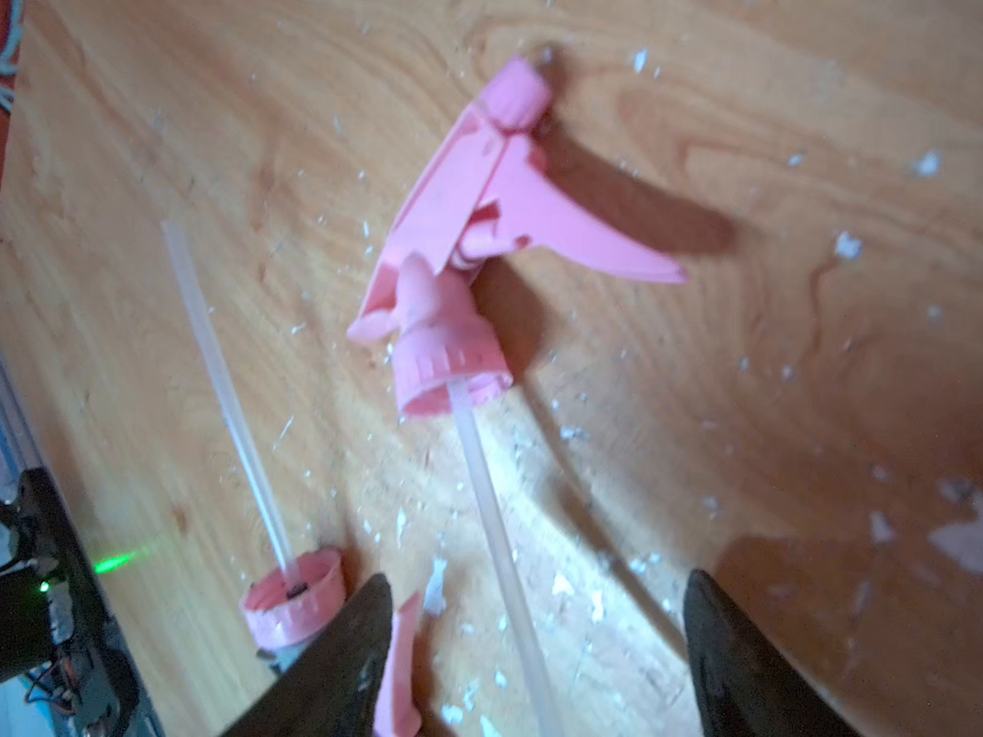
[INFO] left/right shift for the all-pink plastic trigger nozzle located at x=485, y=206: left: 15 millimeters
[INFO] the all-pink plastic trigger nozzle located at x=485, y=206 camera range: 103 millimeters
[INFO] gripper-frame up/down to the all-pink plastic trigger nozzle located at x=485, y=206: up: 74 millimeters
